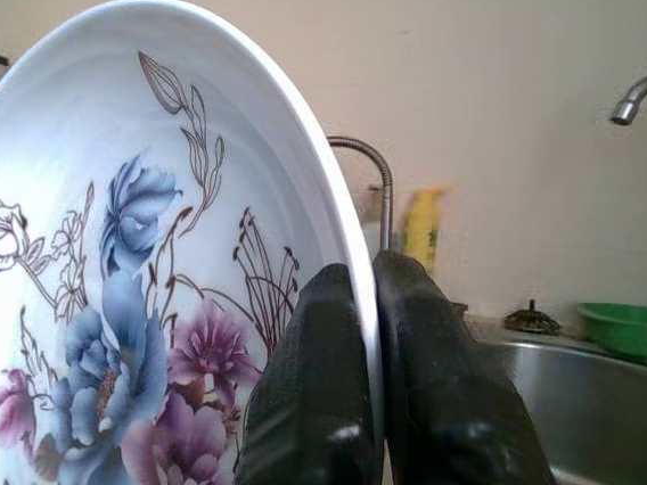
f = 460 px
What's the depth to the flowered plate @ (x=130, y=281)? 15.0 centimeters.
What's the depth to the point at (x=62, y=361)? 15.7 centimeters.
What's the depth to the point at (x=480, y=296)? 72.8 centimeters.
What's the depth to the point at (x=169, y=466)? 12.7 centimeters.
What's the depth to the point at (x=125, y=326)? 14.6 centimeters.
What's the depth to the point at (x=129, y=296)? 14.9 centimeters.
